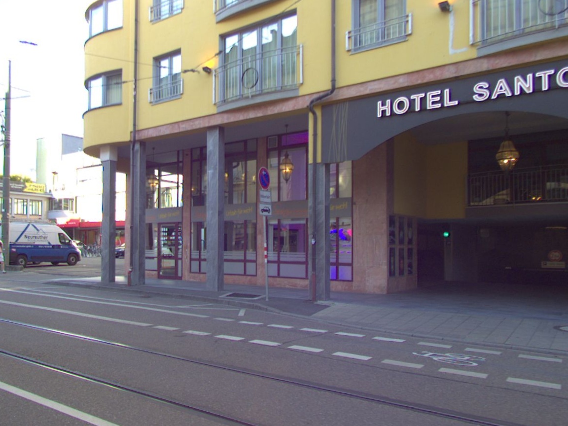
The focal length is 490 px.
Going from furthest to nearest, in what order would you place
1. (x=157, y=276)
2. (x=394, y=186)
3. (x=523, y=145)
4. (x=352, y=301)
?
(x=157, y=276)
(x=523, y=145)
(x=394, y=186)
(x=352, y=301)

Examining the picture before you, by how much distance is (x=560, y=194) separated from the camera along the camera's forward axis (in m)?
16.6

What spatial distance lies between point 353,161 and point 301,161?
6.05 feet

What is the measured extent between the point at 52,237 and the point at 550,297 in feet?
80.7

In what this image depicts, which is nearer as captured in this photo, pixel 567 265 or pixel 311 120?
pixel 311 120

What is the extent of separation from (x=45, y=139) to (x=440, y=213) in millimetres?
49817

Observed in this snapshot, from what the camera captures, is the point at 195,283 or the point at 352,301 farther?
the point at 195,283

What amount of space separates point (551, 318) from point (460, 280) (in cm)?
1054

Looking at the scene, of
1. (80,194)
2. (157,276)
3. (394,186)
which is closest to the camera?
(394,186)

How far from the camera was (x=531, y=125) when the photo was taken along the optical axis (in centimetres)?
1648

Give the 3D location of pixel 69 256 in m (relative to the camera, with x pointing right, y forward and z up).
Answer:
(-13.15, 28.49, -2.59)

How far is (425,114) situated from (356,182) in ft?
13.3

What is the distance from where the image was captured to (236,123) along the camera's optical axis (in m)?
15.0

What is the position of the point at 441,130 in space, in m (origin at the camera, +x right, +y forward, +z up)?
(5.02, 17.28, 2.59)

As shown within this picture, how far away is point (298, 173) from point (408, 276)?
4696mm

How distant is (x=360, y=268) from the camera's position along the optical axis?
604 inches

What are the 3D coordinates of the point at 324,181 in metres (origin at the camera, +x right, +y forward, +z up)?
(0.99, 13.04, 0.77)

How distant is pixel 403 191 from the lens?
1637 centimetres

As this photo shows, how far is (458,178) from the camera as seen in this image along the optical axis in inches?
714

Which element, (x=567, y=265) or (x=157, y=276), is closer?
(x=157, y=276)

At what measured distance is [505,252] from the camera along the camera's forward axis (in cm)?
3032

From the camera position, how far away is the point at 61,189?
5219 cm

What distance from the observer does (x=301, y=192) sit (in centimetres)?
1659
